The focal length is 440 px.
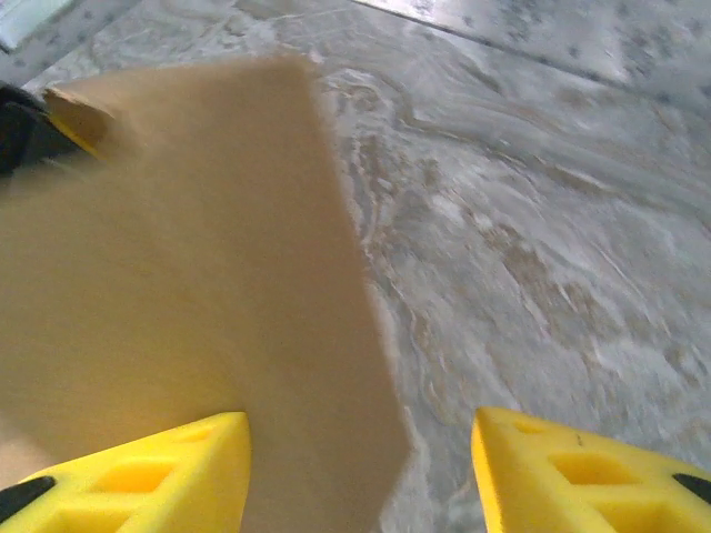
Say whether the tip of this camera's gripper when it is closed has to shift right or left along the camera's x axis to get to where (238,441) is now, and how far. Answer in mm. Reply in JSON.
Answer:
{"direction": "left", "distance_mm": 25}

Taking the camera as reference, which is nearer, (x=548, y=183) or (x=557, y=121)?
(x=548, y=183)

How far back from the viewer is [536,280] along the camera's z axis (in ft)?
1.058

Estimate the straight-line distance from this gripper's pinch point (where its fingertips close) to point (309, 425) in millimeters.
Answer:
15

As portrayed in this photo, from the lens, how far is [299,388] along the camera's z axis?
0.100 meters

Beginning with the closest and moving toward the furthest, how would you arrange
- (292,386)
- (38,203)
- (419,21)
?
1. (38,203)
2. (292,386)
3. (419,21)

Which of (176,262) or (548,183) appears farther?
(548,183)

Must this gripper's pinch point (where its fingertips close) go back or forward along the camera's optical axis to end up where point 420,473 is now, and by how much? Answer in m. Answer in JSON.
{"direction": "forward", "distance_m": 0.181}

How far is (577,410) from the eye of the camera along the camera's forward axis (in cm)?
27.6

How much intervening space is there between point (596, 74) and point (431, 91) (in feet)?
0.509

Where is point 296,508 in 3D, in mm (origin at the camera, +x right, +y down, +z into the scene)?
(-15, 59, 105)

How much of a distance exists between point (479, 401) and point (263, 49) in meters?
0.465

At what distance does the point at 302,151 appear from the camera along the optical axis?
9.3 centimetres

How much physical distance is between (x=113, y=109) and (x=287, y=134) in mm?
32

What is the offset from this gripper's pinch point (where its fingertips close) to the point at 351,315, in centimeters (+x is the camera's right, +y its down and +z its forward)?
(-0.2, -2.3, 1.5)

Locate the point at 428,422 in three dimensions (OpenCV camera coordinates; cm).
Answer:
(4.7, 10.4, 28.8)

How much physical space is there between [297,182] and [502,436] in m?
0.064

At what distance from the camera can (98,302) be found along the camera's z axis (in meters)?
0.077

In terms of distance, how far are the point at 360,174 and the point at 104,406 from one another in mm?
340

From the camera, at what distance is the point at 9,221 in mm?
70

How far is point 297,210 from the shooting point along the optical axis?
9.5 cm

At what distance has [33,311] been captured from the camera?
76 mm

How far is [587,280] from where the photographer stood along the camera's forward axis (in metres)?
0.316

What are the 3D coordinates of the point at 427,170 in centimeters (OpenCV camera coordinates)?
(6.3, -8.7, 39.0)

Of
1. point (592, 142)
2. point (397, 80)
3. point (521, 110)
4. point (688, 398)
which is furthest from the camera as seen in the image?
point (397, 80)

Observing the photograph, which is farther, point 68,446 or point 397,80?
point 397,80

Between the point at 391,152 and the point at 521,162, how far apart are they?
11.6cm
